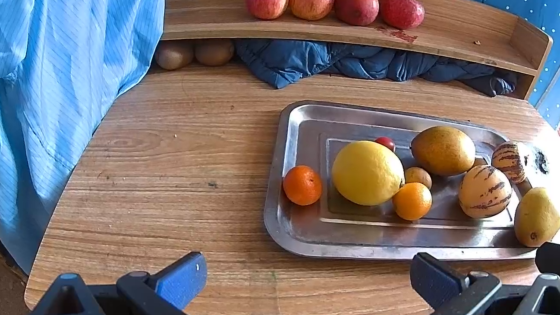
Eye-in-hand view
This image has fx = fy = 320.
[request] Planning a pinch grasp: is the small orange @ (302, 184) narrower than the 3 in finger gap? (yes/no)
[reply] Yes
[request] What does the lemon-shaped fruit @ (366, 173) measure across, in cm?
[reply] ~6.0 cm
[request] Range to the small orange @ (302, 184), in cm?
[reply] ~26.4 cm
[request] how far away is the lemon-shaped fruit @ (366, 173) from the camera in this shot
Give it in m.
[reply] ~0.258 m
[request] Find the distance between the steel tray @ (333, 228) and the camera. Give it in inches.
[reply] ~10.6 in
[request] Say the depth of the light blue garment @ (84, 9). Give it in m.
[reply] ~0.245 m
